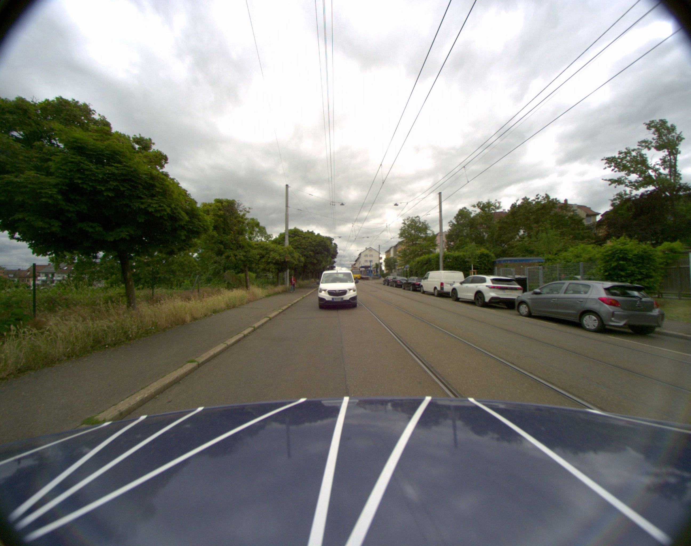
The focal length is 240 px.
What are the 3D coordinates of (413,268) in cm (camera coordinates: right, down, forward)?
(970, -102, 3512)

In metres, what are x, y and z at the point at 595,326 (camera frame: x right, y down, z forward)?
(7.07, 1.45, 6.91)

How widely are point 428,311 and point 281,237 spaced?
23037 mm

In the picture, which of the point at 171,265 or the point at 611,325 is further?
the point at 171,265

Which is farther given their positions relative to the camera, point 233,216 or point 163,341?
point 233,216

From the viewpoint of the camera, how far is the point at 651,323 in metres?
6.34

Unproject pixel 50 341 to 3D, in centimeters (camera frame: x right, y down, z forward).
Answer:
(-526, 116, 430)

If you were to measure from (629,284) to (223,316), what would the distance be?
54.0 ft

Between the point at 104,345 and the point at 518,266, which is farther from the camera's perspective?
the point at 518,266

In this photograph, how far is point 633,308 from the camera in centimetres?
648

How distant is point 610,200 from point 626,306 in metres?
70.3

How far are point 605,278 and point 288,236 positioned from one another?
23.3 m

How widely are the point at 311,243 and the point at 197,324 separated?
66.7ft

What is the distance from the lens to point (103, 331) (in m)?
5.14

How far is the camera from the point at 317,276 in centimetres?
6190

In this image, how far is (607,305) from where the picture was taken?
21.7ft

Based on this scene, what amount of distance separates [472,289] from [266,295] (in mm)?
12639

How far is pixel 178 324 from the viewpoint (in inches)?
287

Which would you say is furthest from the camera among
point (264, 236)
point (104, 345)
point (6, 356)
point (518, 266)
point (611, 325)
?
point (264, 236)

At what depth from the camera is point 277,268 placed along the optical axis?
19.2m

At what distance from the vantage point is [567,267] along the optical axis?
45.3 feet

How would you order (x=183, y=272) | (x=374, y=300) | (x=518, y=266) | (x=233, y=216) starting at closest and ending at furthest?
(x=233, y=216), (x=374, y=300), (x=183, y=272), (x=518, y=266)

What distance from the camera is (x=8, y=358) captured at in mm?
3716
